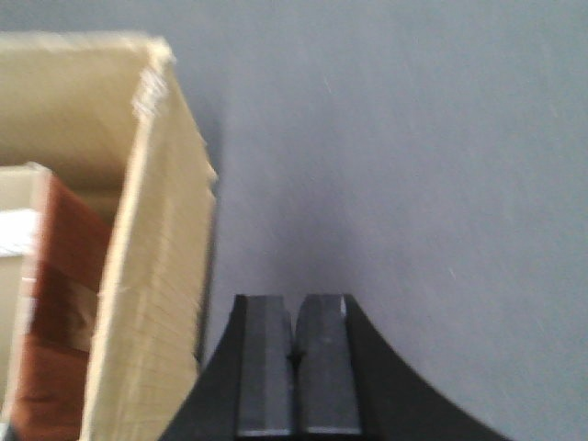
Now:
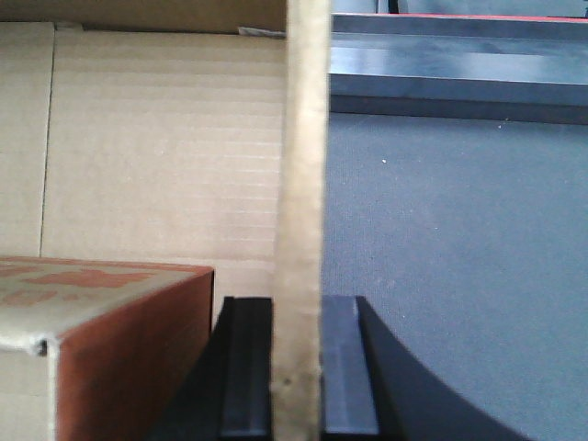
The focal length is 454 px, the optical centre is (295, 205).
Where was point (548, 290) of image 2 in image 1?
[498, 57]
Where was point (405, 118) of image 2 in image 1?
out of view
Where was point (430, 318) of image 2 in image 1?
[368, 91]
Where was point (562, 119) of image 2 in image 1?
out of view
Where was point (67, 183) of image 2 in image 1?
out of view
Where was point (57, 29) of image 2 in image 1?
out of view
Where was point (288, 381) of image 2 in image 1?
moved
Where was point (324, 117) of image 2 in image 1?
moved
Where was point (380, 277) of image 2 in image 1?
[319, 54]
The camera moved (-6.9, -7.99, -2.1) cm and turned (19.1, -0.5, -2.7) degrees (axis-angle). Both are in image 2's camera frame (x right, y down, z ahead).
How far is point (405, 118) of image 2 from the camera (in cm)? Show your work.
Match in image 1: out of view, so can't triangulate
Estimated depth ≈ 77.3 cm
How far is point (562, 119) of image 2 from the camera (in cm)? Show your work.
Match in image 1: out of view, so can't triangulate
Estimated depth ≈ 76.1 cm
